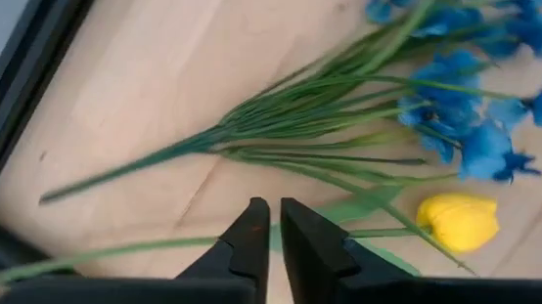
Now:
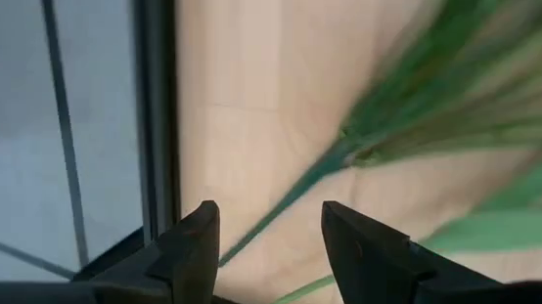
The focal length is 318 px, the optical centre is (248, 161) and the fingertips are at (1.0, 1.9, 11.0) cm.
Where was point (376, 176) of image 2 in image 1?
[233, 169]
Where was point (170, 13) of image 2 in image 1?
out of view
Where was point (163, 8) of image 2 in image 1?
out of view
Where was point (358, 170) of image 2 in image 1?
[221, 159]
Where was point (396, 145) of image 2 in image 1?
[259, 152]
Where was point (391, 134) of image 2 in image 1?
[259, 141]
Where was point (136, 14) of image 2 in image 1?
out of view
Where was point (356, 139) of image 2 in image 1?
[231, 132]
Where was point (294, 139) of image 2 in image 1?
[180, 110]
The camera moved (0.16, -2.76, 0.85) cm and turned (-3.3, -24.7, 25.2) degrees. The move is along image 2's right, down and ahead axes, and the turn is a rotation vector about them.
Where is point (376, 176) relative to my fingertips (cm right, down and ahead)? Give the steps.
Same point in image 1: (233, 169)
Lens distortion: small
Without the rotation = (233, 169) rotated by (3.3, 24.7, -25.2) degrees = (373, 125)
Parallax in y = 125 - 176 = -51 px
Pixels from centre = 125 - 161 = -36 px
Depth = (focal length * move down - pixels from centre * move ahead) / parallax = (318 * (-2.76) - (-36) * 0.85) / (-51) = (-877.68 - (-30.6)) / (-51) = -847.08 / (-51) = 16.6 cm
Right of the camera = (x - centre x) * depth / focal length = (376 - 248) * 16.6 / 318 = 6.7 cm
Down from the camera = (y - centre y) * depth / focal length = (176 - 161) * 16.6 / 318 = 0.8 cm
Offset = (right, down, depth) - fingertips = (6.7, 0.8, 16.6) - (1.0, 1.9, 11.0) = (5.7, -1.1, 5.6) cm
Between the fingers? no
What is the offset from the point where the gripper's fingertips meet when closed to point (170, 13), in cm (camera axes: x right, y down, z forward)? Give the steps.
Same point in image 1: out of view, so can't triangulate
Depth by eye ~ 18.6 cm
Right of the camera = (x - centre x) * depth / focal length = (170 - 248) * 18.6 / 318 = -4.6 cm
Down from the camera = (y - centre y) * depth / focal length = (13 - 161) * 18.6 / 318 = -8.7 cm
Offset = (right, down, depth) - fingertips = (-4.6, -8.7, 18.6) - (1.0, 1.9, 11.0) = (-5.6, -10.6, 7.6) cm
Between the fingers? no
